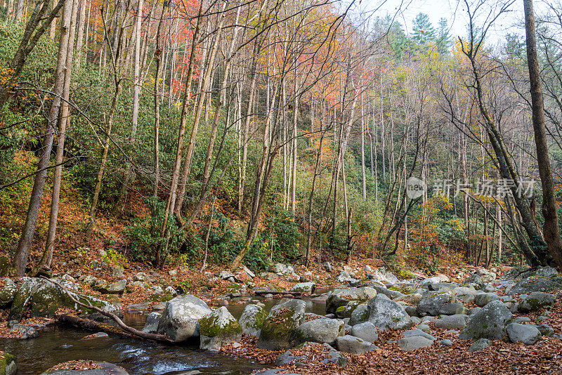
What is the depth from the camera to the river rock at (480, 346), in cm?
421.9
